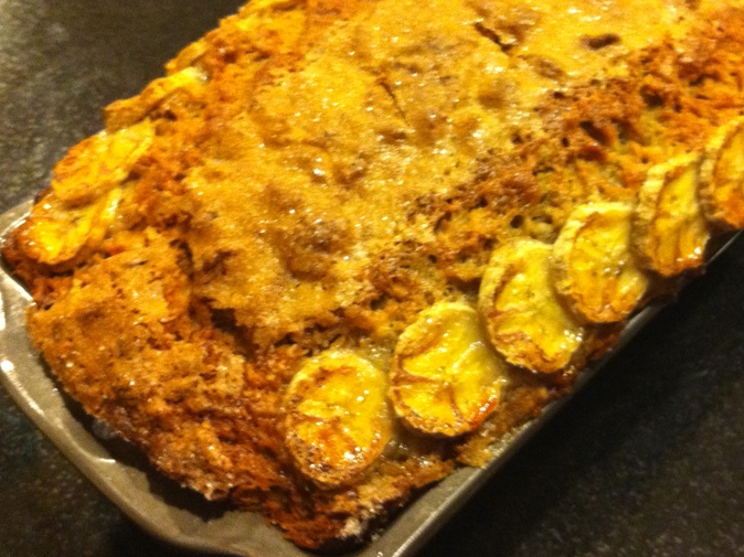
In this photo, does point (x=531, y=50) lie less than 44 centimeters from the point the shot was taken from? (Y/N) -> Y
